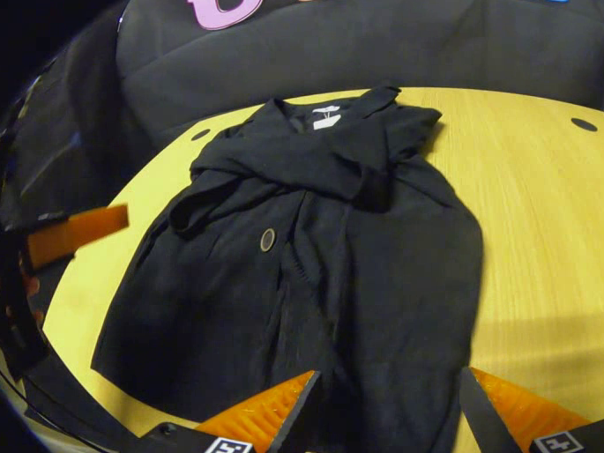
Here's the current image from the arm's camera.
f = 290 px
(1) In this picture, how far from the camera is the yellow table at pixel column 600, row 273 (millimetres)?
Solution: approximately 141 millimetres
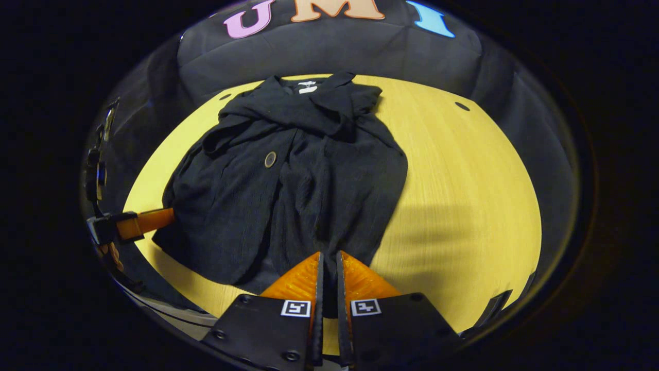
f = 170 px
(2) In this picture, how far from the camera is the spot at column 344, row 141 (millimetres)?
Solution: approximately 228 millimetres
